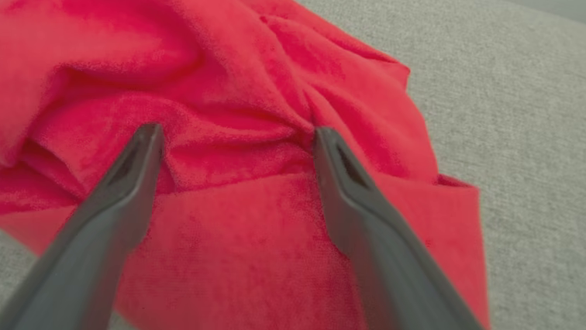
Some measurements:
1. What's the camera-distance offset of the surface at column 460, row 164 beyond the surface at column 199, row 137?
6.6 cm
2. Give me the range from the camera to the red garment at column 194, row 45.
11.0 cm
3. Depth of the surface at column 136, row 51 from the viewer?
10.6 cm
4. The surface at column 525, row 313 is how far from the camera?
15.6 cm
